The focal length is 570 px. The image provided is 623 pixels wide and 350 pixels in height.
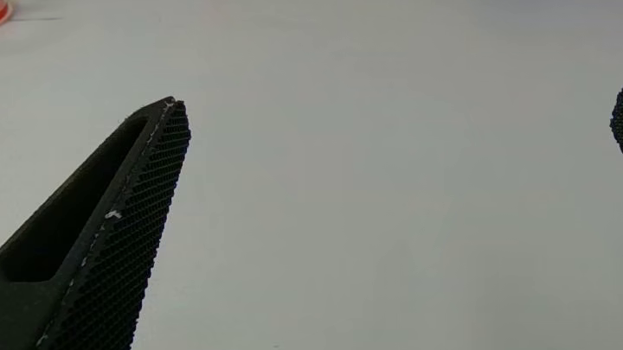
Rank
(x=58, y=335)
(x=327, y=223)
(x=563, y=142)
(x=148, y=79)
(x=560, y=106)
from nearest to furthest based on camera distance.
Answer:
(x=58, y=335) < (x=327, y=223) < (x=563, y=142) < (x=560, y=106) < (x=148, y=79)

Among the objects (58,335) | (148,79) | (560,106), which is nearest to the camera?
(58,335)

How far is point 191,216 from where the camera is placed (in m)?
0.301

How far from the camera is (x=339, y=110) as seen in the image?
0.359 metres

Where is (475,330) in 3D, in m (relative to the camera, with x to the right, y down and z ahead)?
(0.069, 0.065, 0.237)

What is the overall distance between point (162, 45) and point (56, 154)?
0.132 metres

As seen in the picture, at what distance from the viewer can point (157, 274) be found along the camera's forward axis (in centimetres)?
27.5

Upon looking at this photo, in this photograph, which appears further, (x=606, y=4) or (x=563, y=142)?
(x=606, y=4)

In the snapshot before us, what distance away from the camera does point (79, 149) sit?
1.144 ft

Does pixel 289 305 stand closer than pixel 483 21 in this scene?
Yes

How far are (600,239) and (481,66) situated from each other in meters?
0.163

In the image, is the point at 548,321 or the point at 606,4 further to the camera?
the point at 606,4

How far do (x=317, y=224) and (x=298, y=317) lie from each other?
2.12 inches

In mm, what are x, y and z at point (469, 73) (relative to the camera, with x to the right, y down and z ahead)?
(110, -70, 379)

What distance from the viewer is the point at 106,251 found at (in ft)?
0.291

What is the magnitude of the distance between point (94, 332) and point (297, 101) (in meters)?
0.295

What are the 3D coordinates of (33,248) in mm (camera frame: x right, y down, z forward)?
(-41, 11, 89)

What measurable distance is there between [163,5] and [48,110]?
0.515 ft

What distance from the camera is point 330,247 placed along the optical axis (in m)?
0.278

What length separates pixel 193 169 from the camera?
32.7 centimetres

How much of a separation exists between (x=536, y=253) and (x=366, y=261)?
81 millimetres

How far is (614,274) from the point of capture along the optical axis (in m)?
0.251

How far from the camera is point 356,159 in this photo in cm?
32.4
